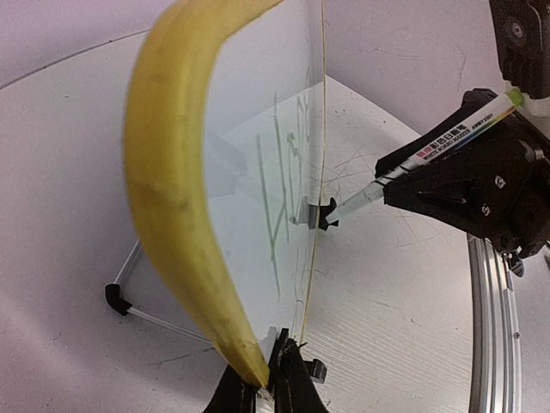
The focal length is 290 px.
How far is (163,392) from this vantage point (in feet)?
0.53

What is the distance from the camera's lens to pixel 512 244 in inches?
5.20

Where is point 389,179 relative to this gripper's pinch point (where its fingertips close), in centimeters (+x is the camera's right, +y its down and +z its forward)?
(6.3, -6.3, 4.9)

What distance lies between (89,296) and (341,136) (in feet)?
1.34

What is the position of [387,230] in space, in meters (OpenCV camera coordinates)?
(0.150, 0.036, 0.345)

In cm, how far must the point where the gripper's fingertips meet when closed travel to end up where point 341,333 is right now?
16.9

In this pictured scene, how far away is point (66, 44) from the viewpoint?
1.207ft

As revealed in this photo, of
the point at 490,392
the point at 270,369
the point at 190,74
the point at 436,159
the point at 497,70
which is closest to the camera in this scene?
the point at 190,74

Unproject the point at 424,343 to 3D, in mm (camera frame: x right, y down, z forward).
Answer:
(164, 150, 253)

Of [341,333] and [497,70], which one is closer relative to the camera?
[341,333]

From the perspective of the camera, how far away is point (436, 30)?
0.49m

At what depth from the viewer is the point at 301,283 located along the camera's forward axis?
255mm

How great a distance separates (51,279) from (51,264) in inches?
0.50

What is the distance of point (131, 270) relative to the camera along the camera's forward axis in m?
0.21

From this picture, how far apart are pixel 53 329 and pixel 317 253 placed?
0.24m

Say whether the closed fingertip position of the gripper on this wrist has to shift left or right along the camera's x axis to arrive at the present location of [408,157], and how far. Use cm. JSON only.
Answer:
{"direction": "right", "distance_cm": 7.1}

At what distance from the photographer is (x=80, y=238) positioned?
0.21 m

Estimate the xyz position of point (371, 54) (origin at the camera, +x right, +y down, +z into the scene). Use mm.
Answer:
(238, -335, 585)

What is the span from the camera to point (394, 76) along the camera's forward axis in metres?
0.59

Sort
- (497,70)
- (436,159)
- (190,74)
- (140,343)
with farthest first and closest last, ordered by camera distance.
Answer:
(497,70) → (140,343) → (436,159) → (190,74)

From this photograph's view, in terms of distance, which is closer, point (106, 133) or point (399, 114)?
point (106, 133)

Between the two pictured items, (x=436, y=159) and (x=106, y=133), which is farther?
(x=106, y=133)

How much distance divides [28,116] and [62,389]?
301 millimetres

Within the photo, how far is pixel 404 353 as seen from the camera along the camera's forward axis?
0.786 feet

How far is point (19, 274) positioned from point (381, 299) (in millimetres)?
331

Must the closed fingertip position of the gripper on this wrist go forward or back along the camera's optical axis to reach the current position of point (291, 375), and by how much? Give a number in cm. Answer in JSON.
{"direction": "back", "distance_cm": 2.5}

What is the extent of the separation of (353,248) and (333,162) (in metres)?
0.14
